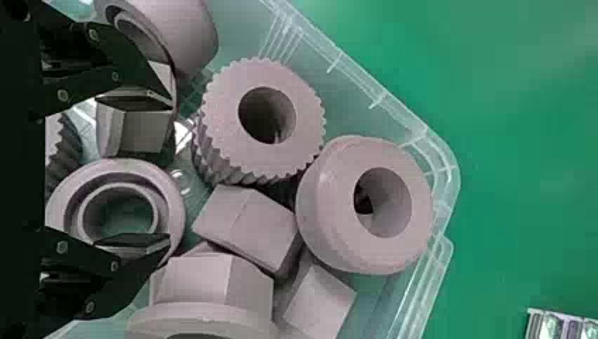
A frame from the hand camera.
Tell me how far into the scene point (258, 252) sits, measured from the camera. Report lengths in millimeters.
About 238 millimeters from the camera.

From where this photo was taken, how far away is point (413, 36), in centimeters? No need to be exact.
Estimated at 50 centimeters.

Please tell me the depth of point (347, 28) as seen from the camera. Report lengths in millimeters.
That's 461 millimeters.

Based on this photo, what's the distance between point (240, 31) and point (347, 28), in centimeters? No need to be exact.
Approximately 24 centimeters.

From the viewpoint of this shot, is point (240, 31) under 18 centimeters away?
no

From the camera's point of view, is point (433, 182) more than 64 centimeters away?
no

